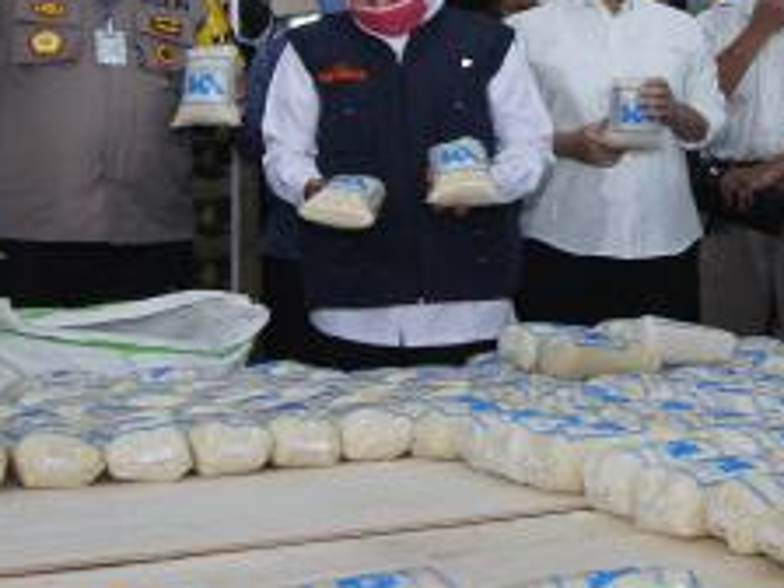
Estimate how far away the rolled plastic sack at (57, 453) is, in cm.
161.9
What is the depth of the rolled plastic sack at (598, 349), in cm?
218.6
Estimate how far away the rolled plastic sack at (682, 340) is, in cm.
226.8
